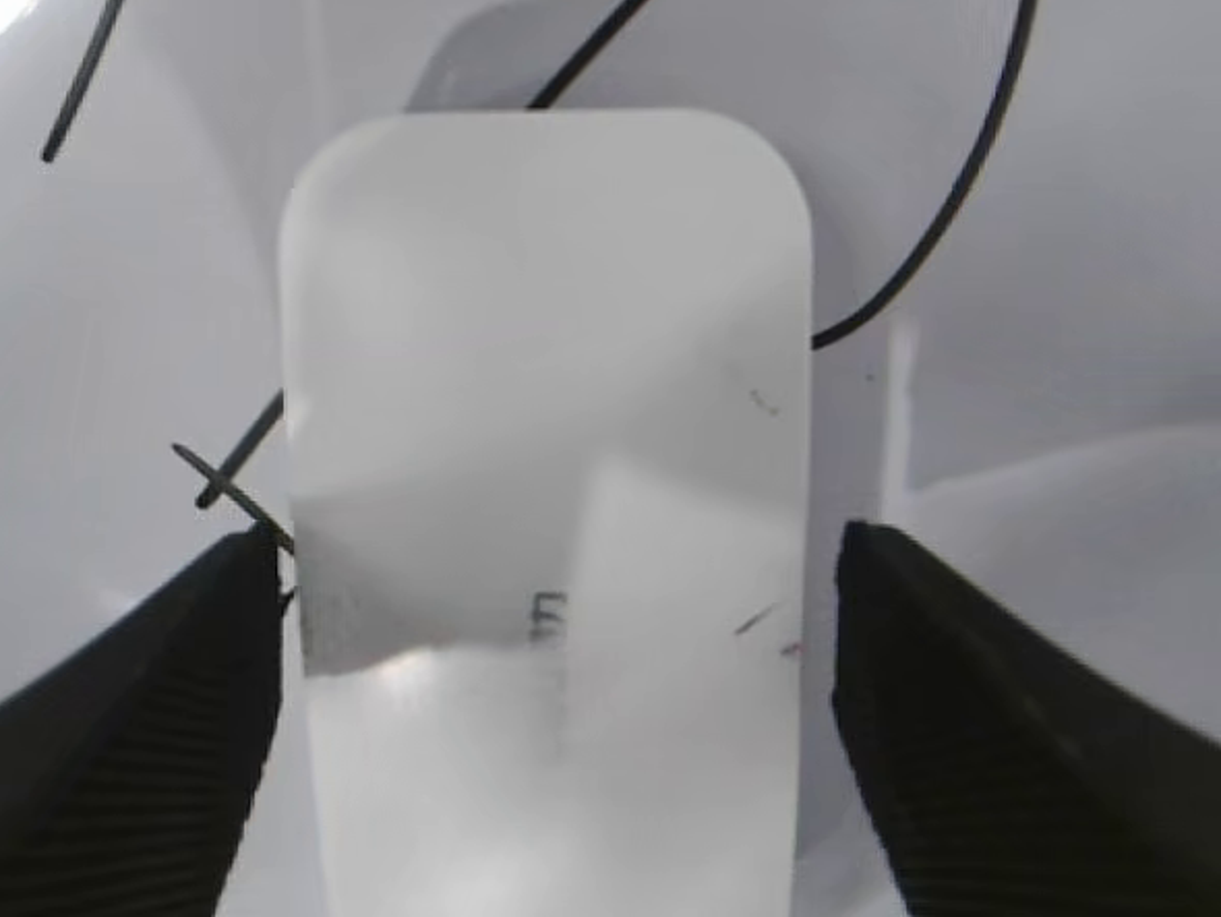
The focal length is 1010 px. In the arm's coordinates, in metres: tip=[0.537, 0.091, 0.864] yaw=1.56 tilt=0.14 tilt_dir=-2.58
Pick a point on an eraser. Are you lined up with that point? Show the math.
Eraser: at (549, 338)
Going straight down, the gripper lands at: (553, 595)
Error right in the picture: about 0.000 m
Error up in the picture: about 0.031 m
Picture right, in the arm's axes = (cos(yaw), sin(yaw)) = (cos(1.56), sin(1.56)) = (0.011, 1.000)
Picture up, in the arm's axes = (-sin(yaw), cos(yaw)) = (-1.000, 0.011)
Move = error right * picture right + error up * picture up = 0.000 * (0.011, 1.000) + 0.031 * (-1.000, 0.011) = (-0.031, 0.000) m
Goal = tip + move = (0.537, 0.091) + (-0.031, 0.000) = (0.506, 0.091) m
Distance to move = sqrt((-0.031)^2 + 0.000^2) = 0.031 m
Lined up (within 0.02 m)? 0.031 >= 0.02, so no
